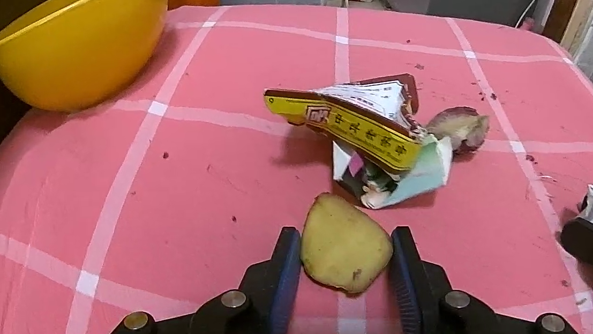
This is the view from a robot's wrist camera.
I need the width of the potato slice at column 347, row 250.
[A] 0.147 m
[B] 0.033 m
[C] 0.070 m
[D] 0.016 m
B

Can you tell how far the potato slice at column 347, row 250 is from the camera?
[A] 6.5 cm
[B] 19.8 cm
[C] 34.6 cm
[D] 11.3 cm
D

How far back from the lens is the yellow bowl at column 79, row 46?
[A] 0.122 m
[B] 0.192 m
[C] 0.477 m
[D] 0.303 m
A

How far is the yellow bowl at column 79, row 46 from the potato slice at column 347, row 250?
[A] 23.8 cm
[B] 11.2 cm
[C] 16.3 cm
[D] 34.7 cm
C

